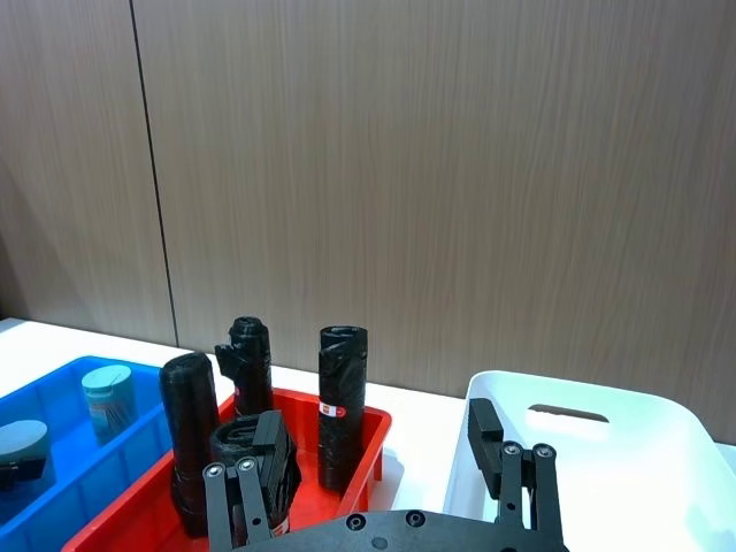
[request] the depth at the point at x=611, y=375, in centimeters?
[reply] about 55.2 centimeters
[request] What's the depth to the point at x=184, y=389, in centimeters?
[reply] about 35.4 centimeters
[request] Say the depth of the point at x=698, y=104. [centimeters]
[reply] about 44.4 centimeters
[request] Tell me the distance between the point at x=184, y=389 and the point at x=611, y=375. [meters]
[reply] about 0.486 meters
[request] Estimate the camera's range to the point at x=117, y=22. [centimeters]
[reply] about 59.8 centimeters
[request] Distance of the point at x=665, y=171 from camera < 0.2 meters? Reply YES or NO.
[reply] NO
